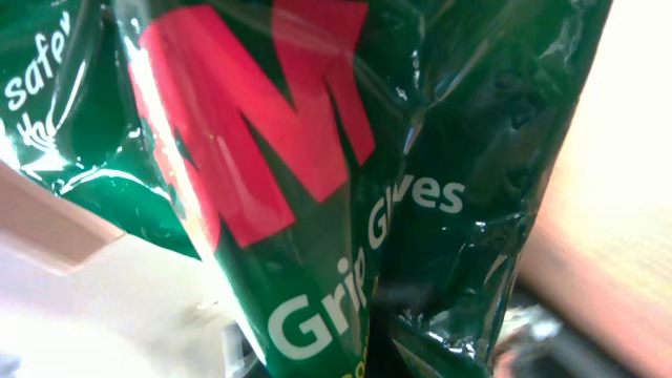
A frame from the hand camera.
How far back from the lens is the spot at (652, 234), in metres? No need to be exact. The distance between the lens and the spot at (652, 234) is 0.18 m.
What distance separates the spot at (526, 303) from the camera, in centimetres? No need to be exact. From the viewpoint of this photo, the spot at (526, 303) is 36 cm away.
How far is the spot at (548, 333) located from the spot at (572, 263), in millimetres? The distance from the spot at (548, 333) to the spot at (572, 263) is 112 mm.
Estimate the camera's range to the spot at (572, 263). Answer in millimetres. Seen from the camera, the spot at (572, 263) lies at a depth of 271 mm.
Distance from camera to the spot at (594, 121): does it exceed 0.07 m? Yes.
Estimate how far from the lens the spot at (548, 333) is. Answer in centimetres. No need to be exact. From where the picture was taken, the spot at (548, 333) is about 34 cm away.
